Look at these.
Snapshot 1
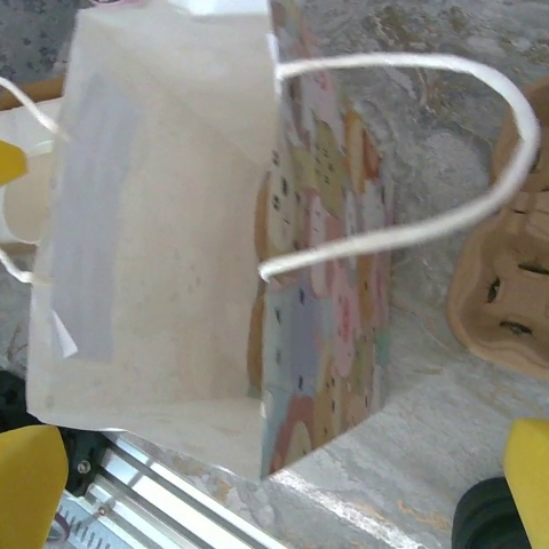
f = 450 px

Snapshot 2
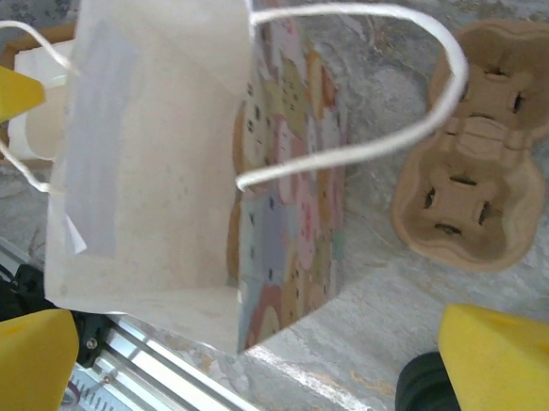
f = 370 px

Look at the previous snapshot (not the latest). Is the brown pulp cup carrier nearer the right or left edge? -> right
